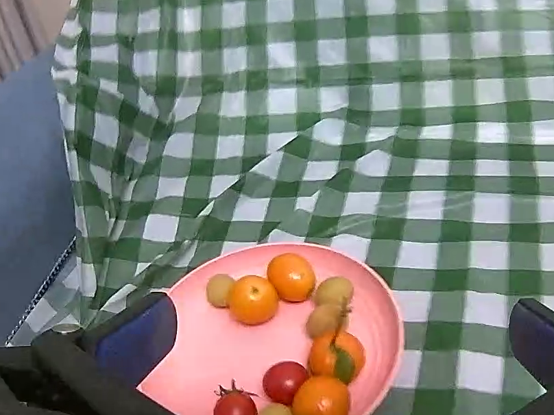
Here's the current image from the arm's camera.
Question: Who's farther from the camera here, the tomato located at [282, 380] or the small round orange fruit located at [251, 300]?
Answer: the small round orange fruit

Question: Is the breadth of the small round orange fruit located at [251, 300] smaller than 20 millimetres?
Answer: no

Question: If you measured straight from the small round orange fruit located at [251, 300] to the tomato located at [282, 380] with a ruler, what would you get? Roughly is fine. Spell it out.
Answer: seventy-seven millimetres

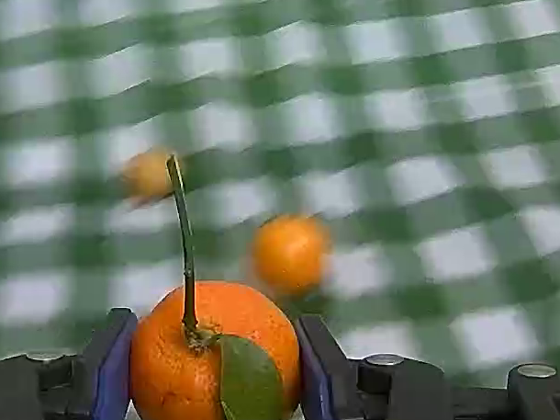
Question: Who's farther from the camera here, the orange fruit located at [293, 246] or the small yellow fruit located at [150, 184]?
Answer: the small yellow fruit

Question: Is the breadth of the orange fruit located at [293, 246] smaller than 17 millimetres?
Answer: no

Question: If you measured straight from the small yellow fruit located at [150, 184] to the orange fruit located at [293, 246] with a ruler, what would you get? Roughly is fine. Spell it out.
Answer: one hundred two millimetres

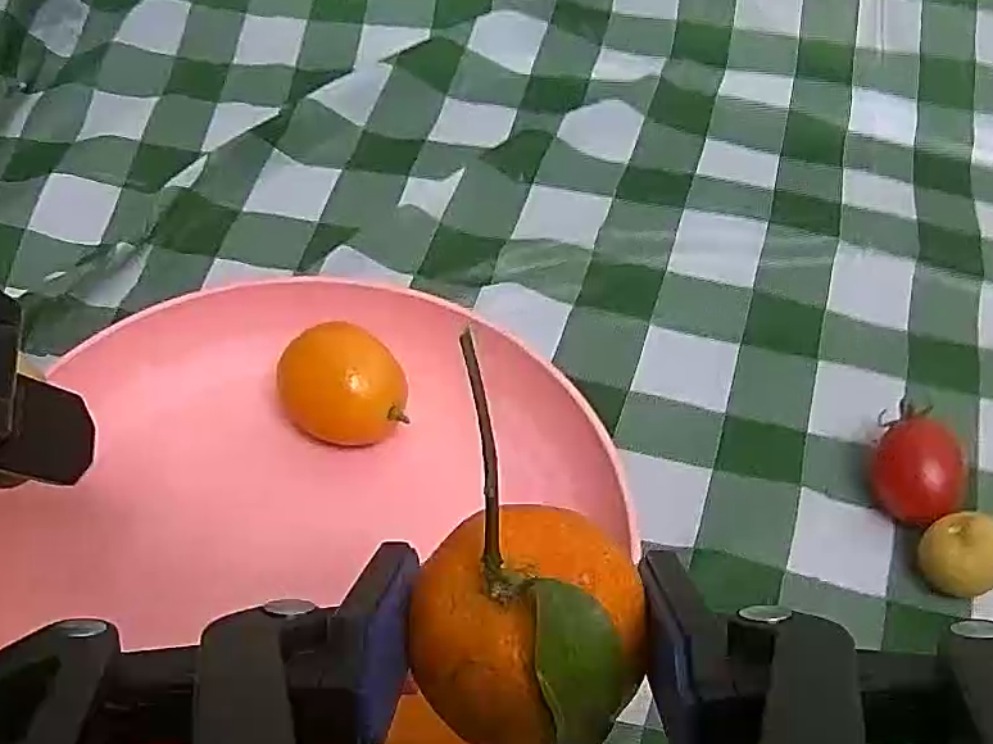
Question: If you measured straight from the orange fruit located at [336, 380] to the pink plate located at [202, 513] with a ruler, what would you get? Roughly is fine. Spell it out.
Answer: fifty-eight millimetres

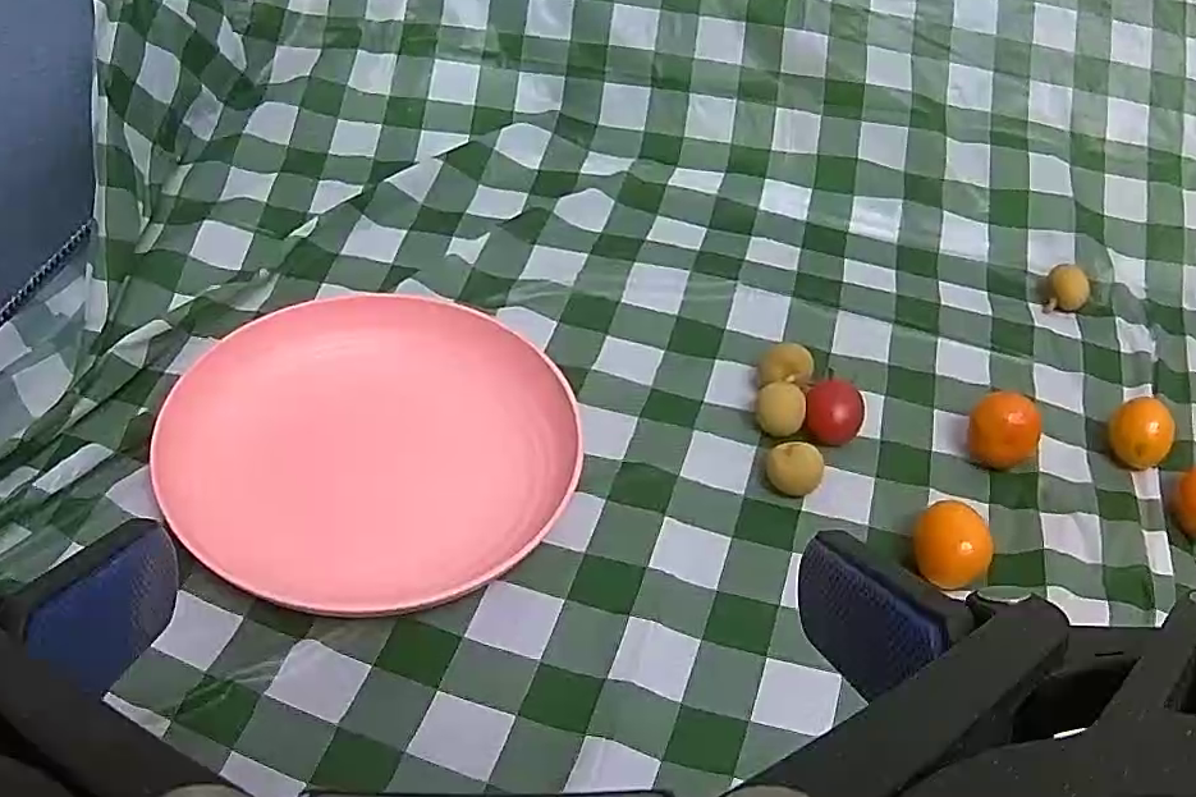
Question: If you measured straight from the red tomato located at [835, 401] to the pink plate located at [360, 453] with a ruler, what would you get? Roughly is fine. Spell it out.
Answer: two hundred thirty-four millimetres

